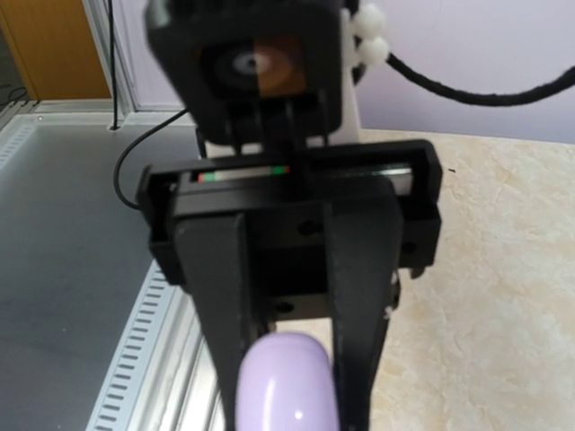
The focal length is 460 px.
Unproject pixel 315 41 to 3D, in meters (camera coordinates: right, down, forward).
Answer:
(0.006, -0.031, 0.078)

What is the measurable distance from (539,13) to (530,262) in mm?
352

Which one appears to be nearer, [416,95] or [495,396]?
[495,396]

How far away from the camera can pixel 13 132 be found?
756mm

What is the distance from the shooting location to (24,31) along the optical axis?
41.90 inches

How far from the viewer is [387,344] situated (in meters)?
0.426

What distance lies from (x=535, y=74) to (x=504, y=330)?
0.417 meters

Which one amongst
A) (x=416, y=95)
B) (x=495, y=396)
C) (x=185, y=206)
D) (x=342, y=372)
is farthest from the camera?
(x=416, y=95)

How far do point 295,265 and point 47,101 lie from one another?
0.840m

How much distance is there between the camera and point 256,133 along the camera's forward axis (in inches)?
4.03

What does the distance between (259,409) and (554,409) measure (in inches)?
15.66

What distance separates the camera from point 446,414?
37.2 centimetres

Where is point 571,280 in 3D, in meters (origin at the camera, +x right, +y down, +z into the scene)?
(0.322, 0.072, 0.458)

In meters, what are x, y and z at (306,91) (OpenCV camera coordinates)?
(0.005, -0.026, 0.092)

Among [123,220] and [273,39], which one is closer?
[273,39]

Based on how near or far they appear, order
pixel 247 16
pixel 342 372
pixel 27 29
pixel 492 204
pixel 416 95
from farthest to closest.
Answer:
pixel 27 29 > pixel 416 95 > pixel 492 204 > pixel 342 372 > pixel 247 16

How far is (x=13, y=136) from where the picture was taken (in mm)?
746

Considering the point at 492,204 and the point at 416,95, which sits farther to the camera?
the point at 416,95

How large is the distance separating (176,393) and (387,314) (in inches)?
13.45

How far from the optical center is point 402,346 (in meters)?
0.424

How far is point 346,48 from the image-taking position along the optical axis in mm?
115

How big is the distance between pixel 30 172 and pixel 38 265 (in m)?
0.211

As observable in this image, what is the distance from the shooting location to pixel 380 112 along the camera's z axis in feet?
2.351
